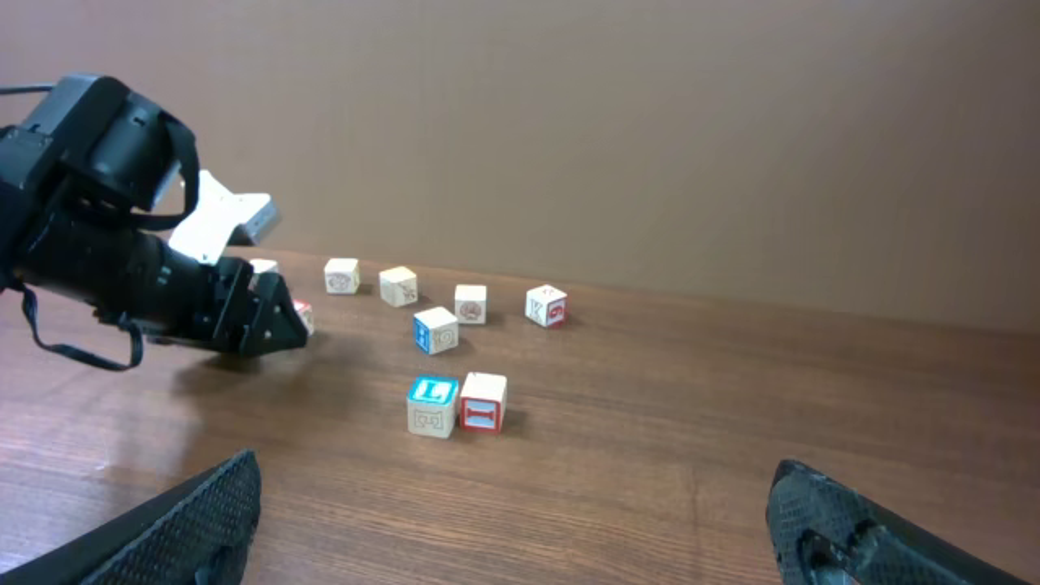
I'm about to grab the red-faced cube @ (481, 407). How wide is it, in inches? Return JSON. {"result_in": 1.2}
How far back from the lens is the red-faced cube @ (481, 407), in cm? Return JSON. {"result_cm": 37.8}
